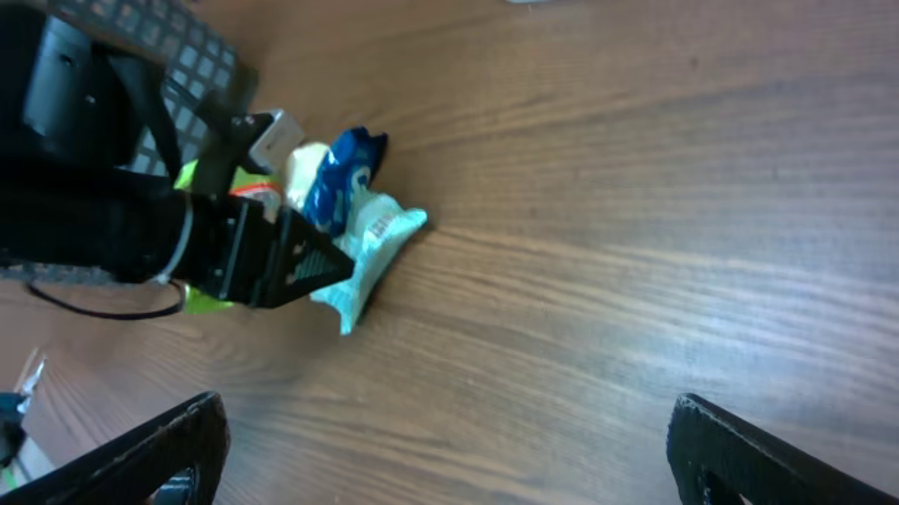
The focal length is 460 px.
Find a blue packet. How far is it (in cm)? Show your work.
Pixel: (351, 163)
Edges: (320, 164), (362, 187)
Size in the image = √((362 - 320)² + (187 - 164)²) = 48 px
Actual size ≈ 4.5 cm
Distance = focal length × actual size / size in the image = 460 × 4.5 / 48 = 43.1 cm
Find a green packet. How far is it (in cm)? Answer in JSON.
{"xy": [270, 191], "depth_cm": 46.6}
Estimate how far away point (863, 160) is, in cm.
25.2
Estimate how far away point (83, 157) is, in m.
0.213
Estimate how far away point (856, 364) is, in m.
0.232
